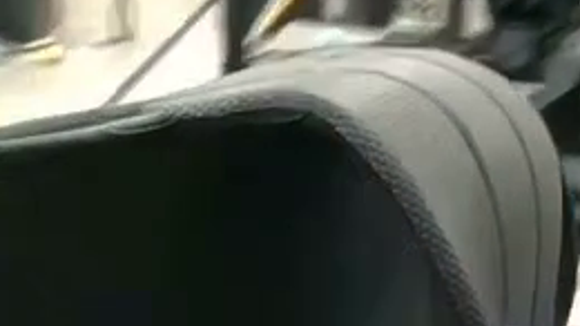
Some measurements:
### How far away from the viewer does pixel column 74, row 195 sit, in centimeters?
13.4 centimeters

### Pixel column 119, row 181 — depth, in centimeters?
13.7 centimeters

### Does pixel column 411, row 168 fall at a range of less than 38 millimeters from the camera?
no

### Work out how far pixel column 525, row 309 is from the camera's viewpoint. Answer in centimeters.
11.4 centimeters

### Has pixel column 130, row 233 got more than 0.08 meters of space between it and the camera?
yes

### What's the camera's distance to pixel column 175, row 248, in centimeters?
14.5 centimeters

